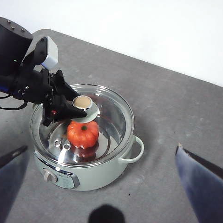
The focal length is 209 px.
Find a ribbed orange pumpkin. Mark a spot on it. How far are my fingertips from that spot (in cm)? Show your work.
Where the fingertips would meet: at (102, 151), depth ≈ 13.4 cm
Ribbed orange pumpkin: at (82, 133), depth ≈ 51.1 cm
Ahead = object depth - fingertip depth = 51.1 - 13.4 = 37.7 cm
Right of the fingertips ≈ -4.9 cm
Down from the fingertips ≈ 2.9 cm
Distance = √(ahead² + right² + down²) = √(37.7² + (-4.9)² + 2.9²) = 38.1 cm
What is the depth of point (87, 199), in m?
0.50
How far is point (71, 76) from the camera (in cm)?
81.6
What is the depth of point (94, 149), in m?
0.56
